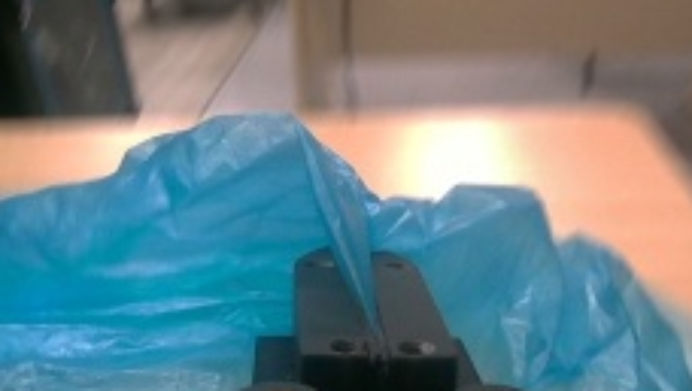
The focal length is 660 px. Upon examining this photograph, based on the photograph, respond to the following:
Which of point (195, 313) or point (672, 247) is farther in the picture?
point (672, 247)

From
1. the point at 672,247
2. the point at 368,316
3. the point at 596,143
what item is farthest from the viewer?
the point at 596,143

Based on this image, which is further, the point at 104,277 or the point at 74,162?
the point at 74,162

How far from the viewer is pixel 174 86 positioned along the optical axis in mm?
2505

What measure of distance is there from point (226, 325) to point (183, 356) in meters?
0.013

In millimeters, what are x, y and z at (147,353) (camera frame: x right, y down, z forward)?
(-50, 39, 158)

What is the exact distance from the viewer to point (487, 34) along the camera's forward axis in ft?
5.052

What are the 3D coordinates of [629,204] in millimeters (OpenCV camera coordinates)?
(161, 6, 390)

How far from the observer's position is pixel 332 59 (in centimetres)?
160.8

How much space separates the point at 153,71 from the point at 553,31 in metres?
1.689

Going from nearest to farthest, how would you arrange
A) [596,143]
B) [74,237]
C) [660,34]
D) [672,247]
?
[74,237] < [672,247] < [596,143] < [660,34]

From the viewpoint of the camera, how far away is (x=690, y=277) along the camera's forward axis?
1.077 ft

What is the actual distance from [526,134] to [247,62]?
232.5 cm

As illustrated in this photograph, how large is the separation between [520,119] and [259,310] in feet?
1.230

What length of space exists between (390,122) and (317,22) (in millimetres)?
1122

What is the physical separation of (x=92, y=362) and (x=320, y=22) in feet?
4.858

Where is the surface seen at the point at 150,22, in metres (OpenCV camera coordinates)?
(-1.000, -0.874, 3.377)

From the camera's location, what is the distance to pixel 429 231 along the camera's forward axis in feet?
0.555

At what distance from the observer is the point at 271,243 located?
0.161 metres

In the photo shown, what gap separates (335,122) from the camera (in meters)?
0.515

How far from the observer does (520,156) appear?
45.0cm

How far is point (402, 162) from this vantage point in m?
0.452

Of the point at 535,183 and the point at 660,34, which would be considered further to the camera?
the point at 660,34
